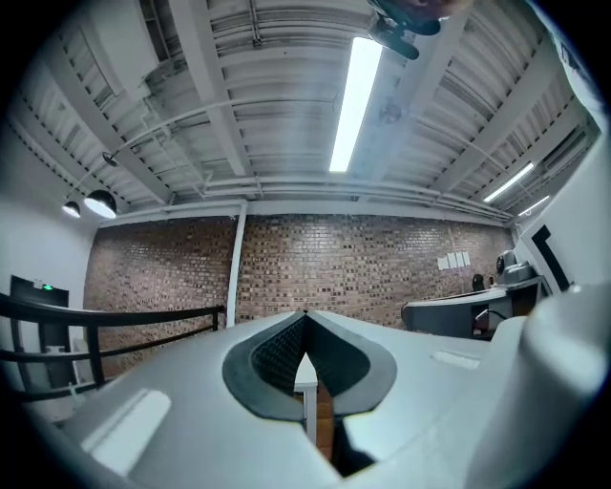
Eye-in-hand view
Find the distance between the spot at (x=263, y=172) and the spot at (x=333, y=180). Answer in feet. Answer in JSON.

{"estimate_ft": 3.8}

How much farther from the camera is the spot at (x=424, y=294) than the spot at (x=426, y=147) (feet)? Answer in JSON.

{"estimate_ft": 1.1}

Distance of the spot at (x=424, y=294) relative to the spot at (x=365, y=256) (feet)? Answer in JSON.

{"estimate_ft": 4.0}

